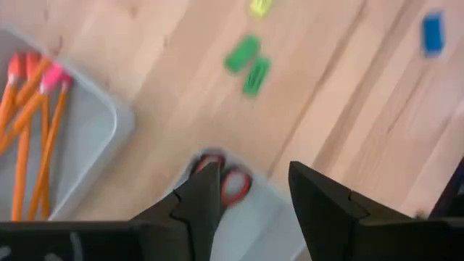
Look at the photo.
Only counting the approach direction, the pencils at pixel (29, 116) is forward of the fingertip plane by 13.0 cm.
For the fingers to line up with the pencils at pixel (29, 116), the hand should shift 21.8 cm left.
